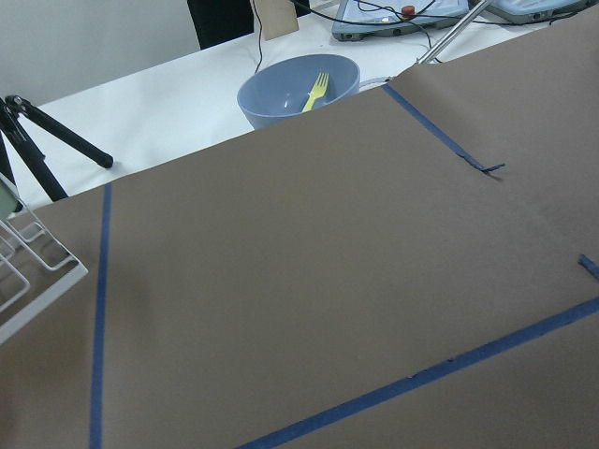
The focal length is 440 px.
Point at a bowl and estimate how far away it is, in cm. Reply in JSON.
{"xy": [273, 95], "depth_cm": 74.2}
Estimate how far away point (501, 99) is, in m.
0.515
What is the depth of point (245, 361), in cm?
34.1
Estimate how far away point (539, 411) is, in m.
0.271
